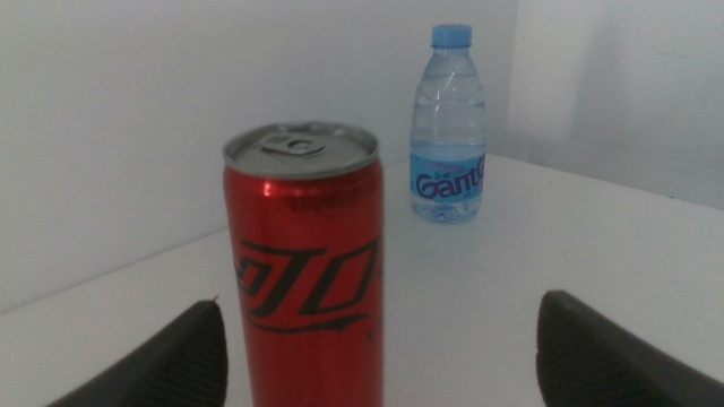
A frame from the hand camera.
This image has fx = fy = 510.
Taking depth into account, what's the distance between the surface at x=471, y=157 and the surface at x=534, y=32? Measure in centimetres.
about 35.0 centimetres
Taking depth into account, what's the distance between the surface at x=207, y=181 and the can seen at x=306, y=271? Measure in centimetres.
about 28.3 centimetres
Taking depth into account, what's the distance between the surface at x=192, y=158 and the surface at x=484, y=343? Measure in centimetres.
about 26.8 centimetres
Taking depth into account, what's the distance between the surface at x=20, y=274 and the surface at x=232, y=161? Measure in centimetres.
about 26.4 centimetres
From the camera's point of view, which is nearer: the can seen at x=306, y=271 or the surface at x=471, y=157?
the can seen at x=306, y=271
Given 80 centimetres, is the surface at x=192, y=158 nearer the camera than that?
yep
